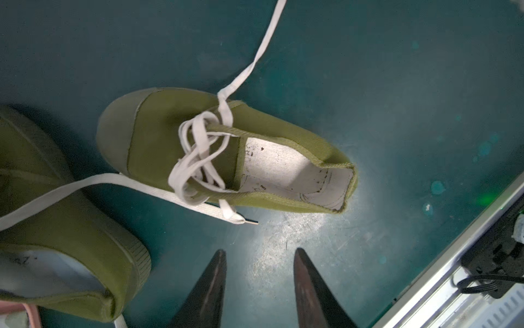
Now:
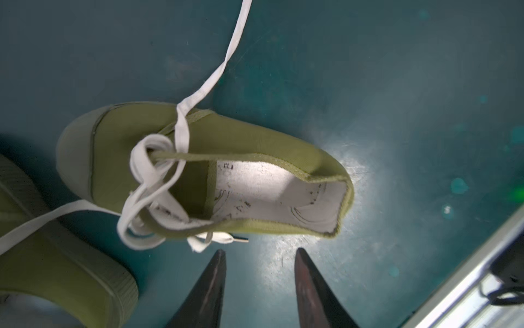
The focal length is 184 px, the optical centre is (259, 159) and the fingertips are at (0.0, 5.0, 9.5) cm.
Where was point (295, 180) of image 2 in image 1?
[306, 169]
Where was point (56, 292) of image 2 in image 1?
[84, 253]
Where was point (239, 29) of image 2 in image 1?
[267, 38]
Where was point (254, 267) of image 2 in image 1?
[260, 249]
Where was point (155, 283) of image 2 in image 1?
[166, 259]
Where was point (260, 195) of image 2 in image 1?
[274, 180]
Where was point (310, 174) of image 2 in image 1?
[323, 161]
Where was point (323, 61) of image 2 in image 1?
[334, 73]
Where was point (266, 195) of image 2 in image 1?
[280, 181]
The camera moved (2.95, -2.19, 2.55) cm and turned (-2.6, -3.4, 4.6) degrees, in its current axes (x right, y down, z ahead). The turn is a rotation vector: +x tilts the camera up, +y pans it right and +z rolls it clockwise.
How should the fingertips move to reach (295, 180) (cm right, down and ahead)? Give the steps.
Same point in image 1: (306, 169)
Lens distortion: small
With the camera's turn undone = (306, 169) rotated by (2.6, 3.4, -4.6) degrees = (318, 156)
Parallax in y = 156 - 180 = -24 px
Pixels from centre = 156 - 159 = -3 px
Depth = (focal length * move down - pixels from centre * move ahead) / parallax = (184 * (-2.19) - (-3) * 2.55) / (-24) = (-402.96 - (-7.65)) / (-24) = -395.31 / (-24) = 16.5 cm
Right of the camera = (x - centre x) * depth / focal length = (295 - 259) * 16.5 / 184 = 3.2 cm
Down from the camera = (y - centre y) * depth / focal length = (180 - 159) * 16.5 / 184 = 1.9 cm
Offset = (right, down, depth) - fingertips = (3.2, 1.9, 16.5) - (0.0, 5.0, 9.5) = (3.2, -3.1, 7.0) cm
Would closing now pinch that exact spot? no
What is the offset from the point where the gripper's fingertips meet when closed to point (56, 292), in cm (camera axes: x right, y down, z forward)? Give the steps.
Same point in image 1: (84, 253)
Lens distortion: small
With the camera's turn undone = (84, 253) rotated by (2.6, 3.4, -4.6) degrees = (114, 251)
Parallax in x = 114 - 56 = 58 px
Pixels from centre = 114 - 259 = -145 px
Depth = (focal length * move right - pixels from centre * move ahead) / parallax = (184 * 2.95 - (-145) * 2.55) / 58 = (542.8 - (-369.75)) / 58 = 912.55 / 58 = 15.7 cm
Right of the camera ≈ -17.5 cm
Down from the camera ≈ 10.7 cm
Offset = (right, down, depth) - fingertips = (-17.5, 10.7, 15.7) - (0.0, 5.0, 9.5) = (-17.5, 5.7, 6.2) cm
Would closing now pinch that exact spot? no
